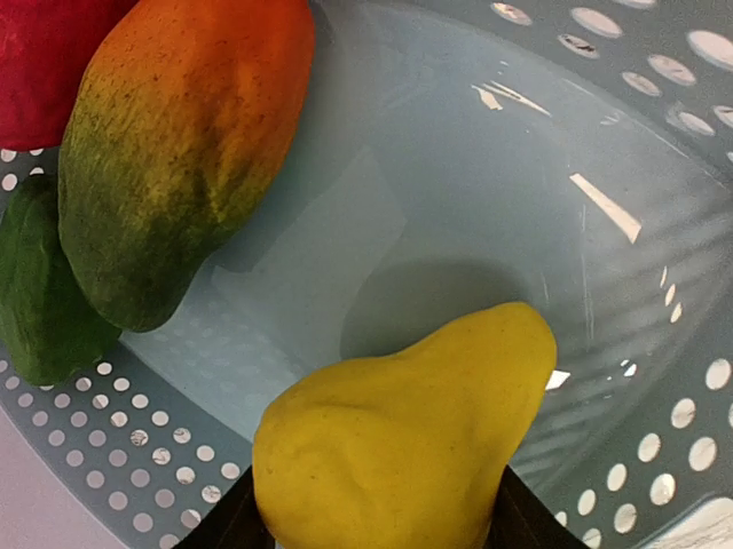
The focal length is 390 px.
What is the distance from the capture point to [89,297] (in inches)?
3.78

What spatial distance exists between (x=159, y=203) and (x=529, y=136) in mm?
89

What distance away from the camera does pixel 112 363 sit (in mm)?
174

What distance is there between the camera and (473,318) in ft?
0.304

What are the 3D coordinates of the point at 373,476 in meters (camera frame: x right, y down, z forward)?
(0.000, 0.035, 0.063)

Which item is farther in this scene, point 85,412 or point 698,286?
point 85,412

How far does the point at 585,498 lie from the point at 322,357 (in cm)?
10.5

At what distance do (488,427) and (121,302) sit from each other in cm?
10.4

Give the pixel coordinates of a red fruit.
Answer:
(41, 50)

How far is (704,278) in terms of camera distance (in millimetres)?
81

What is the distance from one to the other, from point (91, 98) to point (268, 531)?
0.103 meters

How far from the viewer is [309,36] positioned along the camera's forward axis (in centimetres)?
7.6

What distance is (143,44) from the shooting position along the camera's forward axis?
0.198ft

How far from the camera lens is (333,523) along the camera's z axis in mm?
60

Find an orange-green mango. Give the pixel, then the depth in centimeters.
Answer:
(172, 149), 7.0 centimeters

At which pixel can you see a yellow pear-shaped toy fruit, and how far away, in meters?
[401, 435], 0.069 meters

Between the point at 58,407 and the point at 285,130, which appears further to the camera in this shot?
the point at 58,407

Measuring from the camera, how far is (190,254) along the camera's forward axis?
9.3cm

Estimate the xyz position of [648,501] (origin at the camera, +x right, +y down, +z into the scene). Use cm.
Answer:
(7.5, 6.0, 7.5)

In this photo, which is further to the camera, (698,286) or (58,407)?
(58,407)
